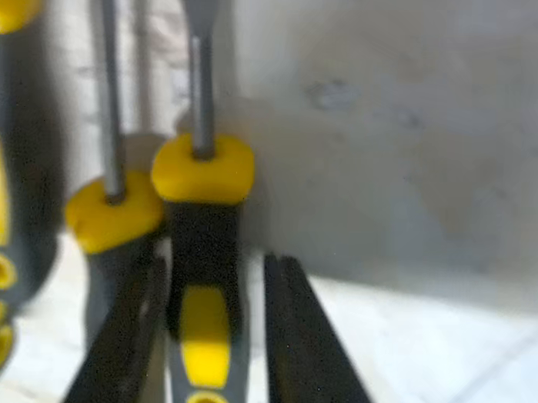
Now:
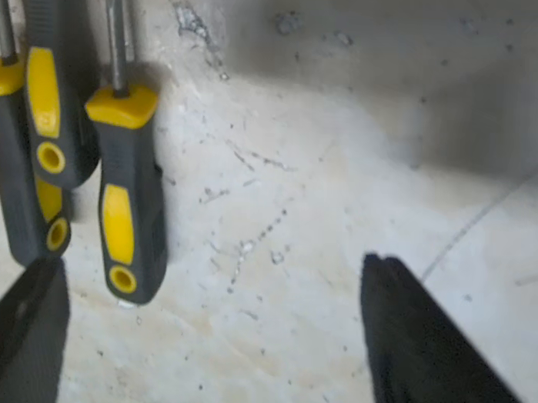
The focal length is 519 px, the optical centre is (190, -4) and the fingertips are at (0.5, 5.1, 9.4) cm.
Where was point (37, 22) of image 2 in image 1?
out of view
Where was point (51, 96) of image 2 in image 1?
out of view
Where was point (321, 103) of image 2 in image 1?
[365, 193]
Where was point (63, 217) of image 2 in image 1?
[6, 327]
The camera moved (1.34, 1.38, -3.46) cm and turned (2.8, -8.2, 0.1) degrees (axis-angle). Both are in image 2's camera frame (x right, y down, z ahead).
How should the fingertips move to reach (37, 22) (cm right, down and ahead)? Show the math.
Same point in image 1: out of view, so can't triangulate
Depth by eye ≈ 12.5 cm
Right of the camera = (x - centre x) × depth / focal length = (37 - 190) × 12.5 / 519 = -3.7 cm
Down from the camera = (y - centre y) × depth / focal length = (22 - (-4)) × 12.5 / 519 = 0.6 cm
Offset = (right, down, depth) - fingertips = (-3.7, 0.6, 12.5) - (0.5, 5.1, 9.4) = (-4.2, -4.5, 3.1) cm
Would closing now pinch that exact spot? no
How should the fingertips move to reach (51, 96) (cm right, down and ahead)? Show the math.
Same point in image 1: out of view, so can't triangulate
Depth by eye ≈ 12.7 cm
Right of the camera = (x - centre x) × depth / focal length = (51 - 190) × 12.7 / 519 = -3.4 cm
Down from the camera = (y - centre y) × depth / focal length = (96 - (-4)) × 12.7 / 519 = 2.4 cm
Offset = (right, down, depth) - fingertips = (-3.4, 2.4, 12.7) - (0.5, 5.1, 9.4) = (-3.9, -2.7, 3.3) cm
Would closing now pinch that exact spot? no
